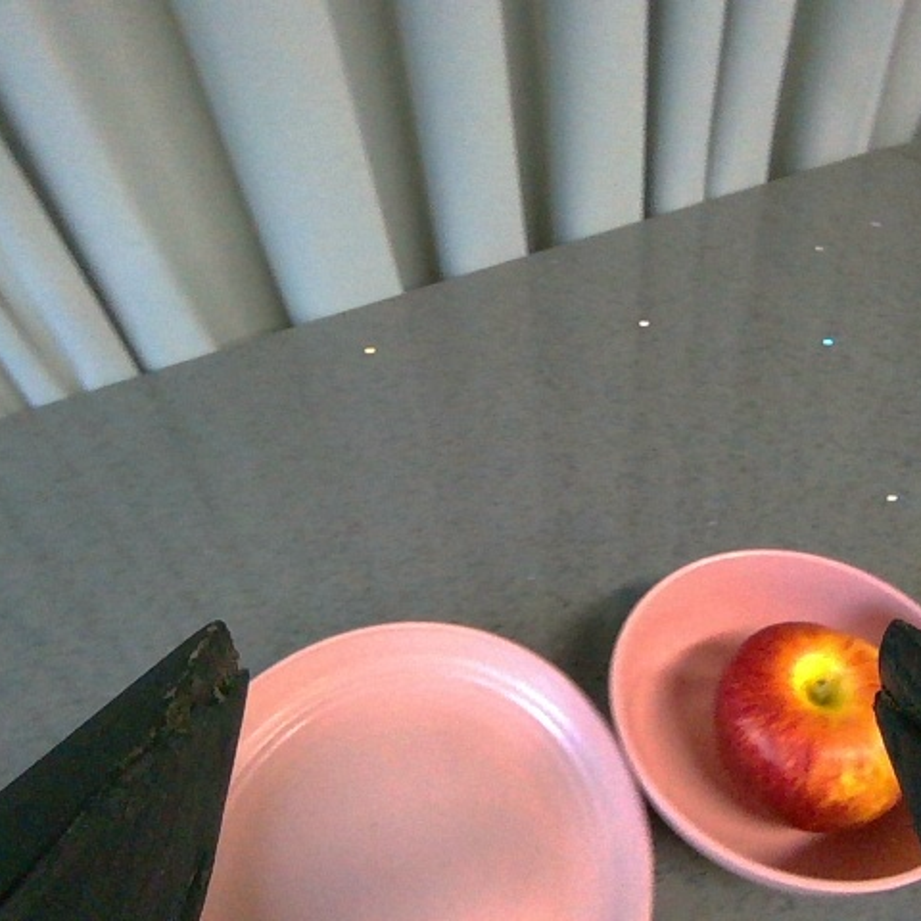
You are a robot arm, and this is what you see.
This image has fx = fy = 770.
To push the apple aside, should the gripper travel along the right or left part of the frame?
right

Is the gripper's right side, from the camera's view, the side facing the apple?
yes

